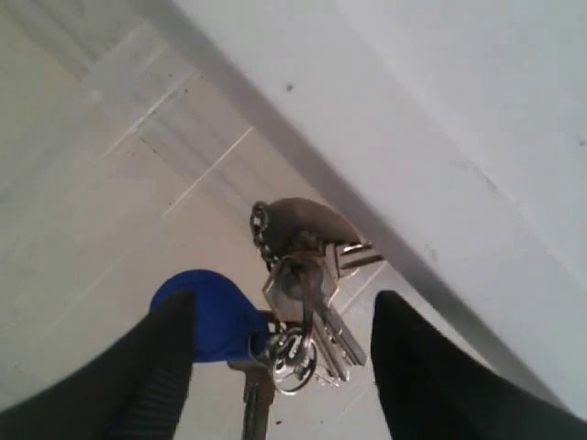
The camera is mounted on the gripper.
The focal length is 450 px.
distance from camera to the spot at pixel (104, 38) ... 28 cm
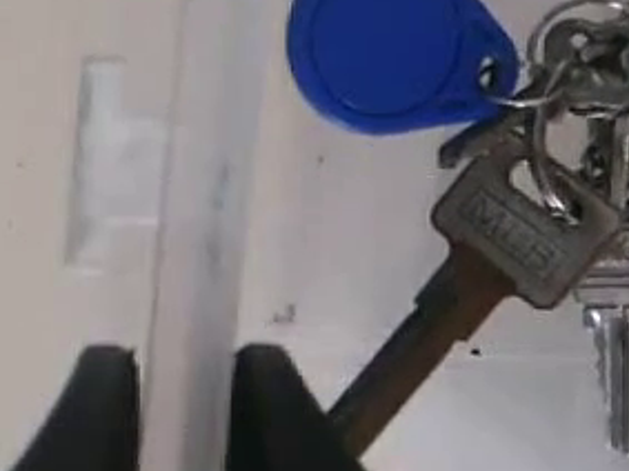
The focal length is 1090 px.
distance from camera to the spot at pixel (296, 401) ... 11 cm
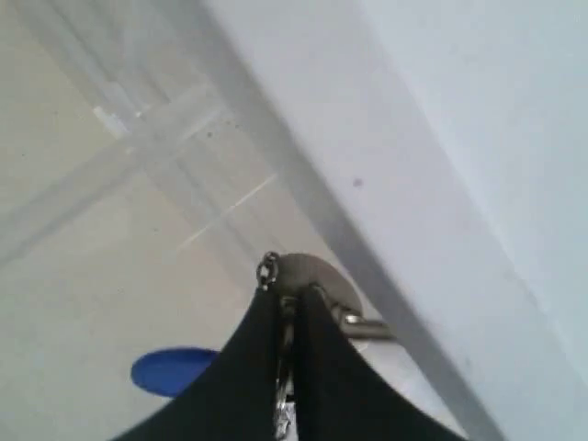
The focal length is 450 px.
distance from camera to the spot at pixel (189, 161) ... 29 cm
